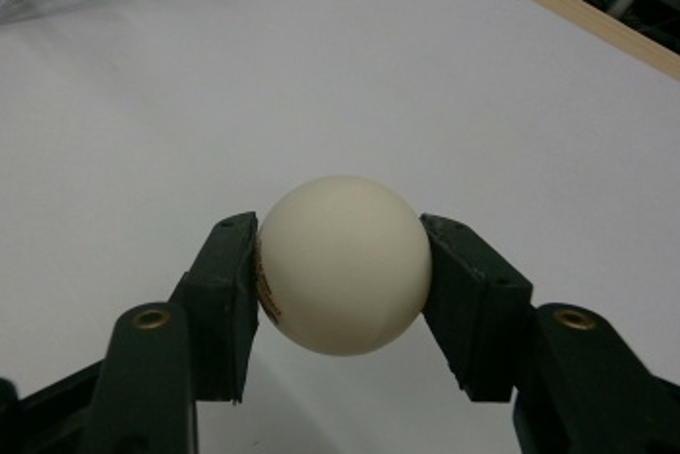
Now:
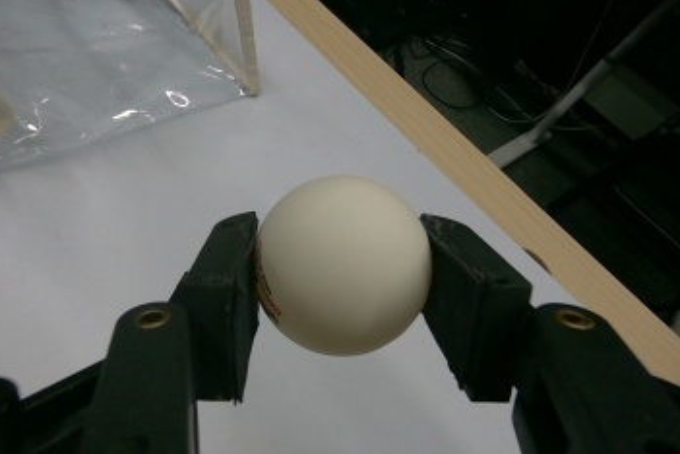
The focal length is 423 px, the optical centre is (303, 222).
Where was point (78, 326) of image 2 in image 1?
[151, 145]
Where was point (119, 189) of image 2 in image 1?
[173, 24]
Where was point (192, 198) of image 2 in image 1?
[255, 30]
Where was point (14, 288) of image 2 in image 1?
[76, 113]
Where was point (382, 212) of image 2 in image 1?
moved
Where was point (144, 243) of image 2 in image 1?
[209, 70]
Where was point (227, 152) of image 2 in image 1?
out of view
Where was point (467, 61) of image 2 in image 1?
out of view
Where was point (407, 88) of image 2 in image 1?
out of view
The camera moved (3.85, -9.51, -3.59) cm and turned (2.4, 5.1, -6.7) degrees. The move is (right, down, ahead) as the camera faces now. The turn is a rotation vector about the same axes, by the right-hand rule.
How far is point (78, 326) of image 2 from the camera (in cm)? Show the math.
Match in image 1: (151, 145)
Lens distortion: small
Corrected for the turn = (151, 145) rotated by (-2.4, -5.1, 6.7) degrees = (118, 141)
Shift in y = 141 - 326 = -185 px
Pixels from centre = 141 - 222 = -81 px
Depth = (focal length * move down - pixels from centre * move ahead) / shift = (423 * (-9.51) - (-81) * (-3.59)) / (-185) = (-4022.73 - 290.79) / (-185) = -4313.52 / (-185) = 23.3 cm
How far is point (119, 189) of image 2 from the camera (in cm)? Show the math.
Match in image 1: (173, 24)
Lens distortion: small
Corrected for the turn = (173, 24) rotated by (-2.4, -5.1, 6.7) degrees = (157, 24)
Shift in y = 24 - 189 = -165 px
Pixels from centre = 24 - 222 = -198 px
Depth = (focal length * move down - pixels from centre * move ahead) / shift = (423 * (-9.51) - (-198) * (-3.59)) / (-165) = (-4022.73 - 710.82) / (-165) = -4733.55 / (-165) = 28.7 cm
